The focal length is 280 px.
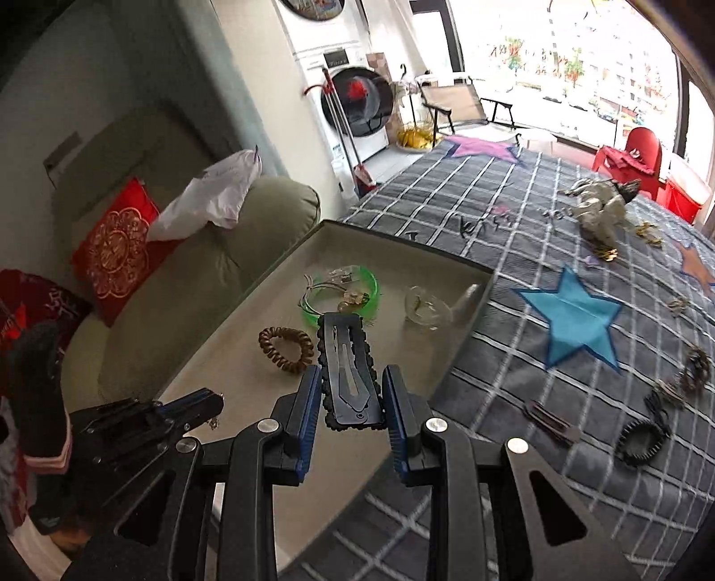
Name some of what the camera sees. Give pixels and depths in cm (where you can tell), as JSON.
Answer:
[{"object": "beige tray", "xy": [250, 367], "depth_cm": 25.3}, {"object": "black hair clip", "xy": [349, 371], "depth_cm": 12.4}, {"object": "brown beaded bracelet", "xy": [286, 343]}, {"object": "dark clip", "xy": [548, 423], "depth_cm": 15.2}, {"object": "green bangle", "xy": [373, 286]}, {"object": "black coil tie", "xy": [639, 443]}]

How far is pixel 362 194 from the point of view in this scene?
4.271 ft

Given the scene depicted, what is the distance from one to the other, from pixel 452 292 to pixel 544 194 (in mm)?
260

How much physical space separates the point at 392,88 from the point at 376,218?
5.393 feet

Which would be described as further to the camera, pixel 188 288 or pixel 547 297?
pixel 188 288

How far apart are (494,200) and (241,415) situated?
0.399 metres

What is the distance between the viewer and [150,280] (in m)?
0.646

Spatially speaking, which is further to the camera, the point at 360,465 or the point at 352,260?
the point at 352,260

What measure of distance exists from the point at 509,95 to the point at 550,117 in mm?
336

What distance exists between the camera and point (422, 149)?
1.696m

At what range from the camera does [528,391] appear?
17.4cm

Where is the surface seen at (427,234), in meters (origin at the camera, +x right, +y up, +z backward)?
(0.092, 0.084, -0.310)

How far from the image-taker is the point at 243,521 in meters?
0.042

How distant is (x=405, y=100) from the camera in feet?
4.904

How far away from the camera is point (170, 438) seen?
13.3cm

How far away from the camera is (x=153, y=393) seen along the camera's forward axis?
52.1 centimetres

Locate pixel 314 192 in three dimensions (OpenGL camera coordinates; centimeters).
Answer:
(-8.2, 25.9, -59.2)

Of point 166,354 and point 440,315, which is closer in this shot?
point 440,315
